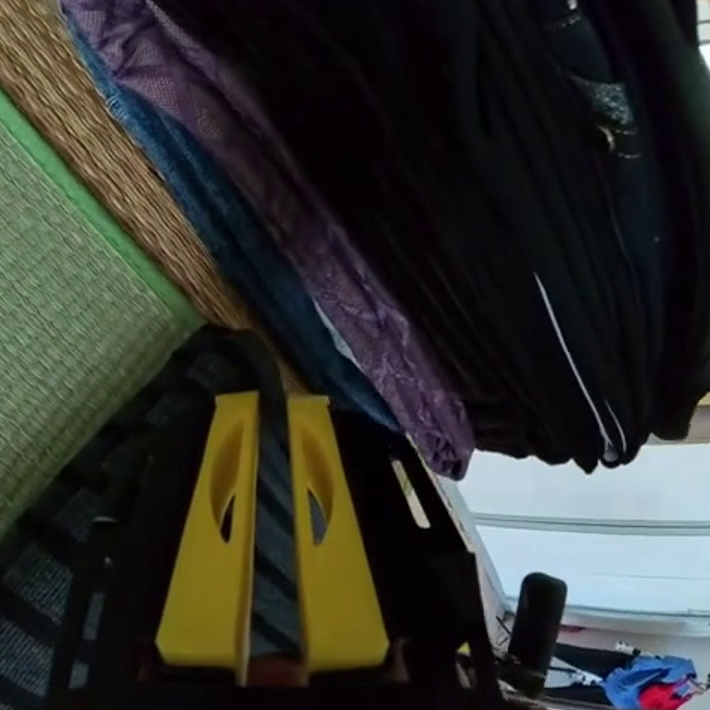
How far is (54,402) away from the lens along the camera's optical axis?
13.8 centimetres

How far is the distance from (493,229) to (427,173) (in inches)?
1.32

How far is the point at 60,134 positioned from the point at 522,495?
1.74 m

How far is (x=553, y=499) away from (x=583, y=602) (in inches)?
48.83

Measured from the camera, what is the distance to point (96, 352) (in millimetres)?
156

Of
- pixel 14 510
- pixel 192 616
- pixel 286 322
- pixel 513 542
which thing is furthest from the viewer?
pixel 513 542

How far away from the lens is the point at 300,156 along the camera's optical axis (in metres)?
0.17

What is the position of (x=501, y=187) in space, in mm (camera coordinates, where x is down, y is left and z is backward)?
(-60, -53, -143)

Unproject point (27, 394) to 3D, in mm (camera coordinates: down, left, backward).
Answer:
(12, 125, -129)

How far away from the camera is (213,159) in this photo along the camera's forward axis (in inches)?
6.60

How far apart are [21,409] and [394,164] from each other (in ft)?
0.57

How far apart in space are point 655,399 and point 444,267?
0.14 m

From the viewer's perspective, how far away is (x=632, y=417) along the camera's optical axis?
0.20 meters

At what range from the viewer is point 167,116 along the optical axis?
150mm

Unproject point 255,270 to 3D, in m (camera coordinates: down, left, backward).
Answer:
(-0.046, 0.051, -0.217)

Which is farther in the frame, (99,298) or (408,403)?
(408,403)

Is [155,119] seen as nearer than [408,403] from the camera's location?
Yes

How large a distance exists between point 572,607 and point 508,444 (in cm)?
272.6

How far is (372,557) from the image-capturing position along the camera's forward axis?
0.244 ft

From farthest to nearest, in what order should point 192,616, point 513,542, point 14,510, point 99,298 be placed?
point 513,542 → point 99,298 → point 14,510 → point 192,616

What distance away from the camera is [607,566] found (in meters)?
1.69

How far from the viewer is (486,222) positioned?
0.16 metres
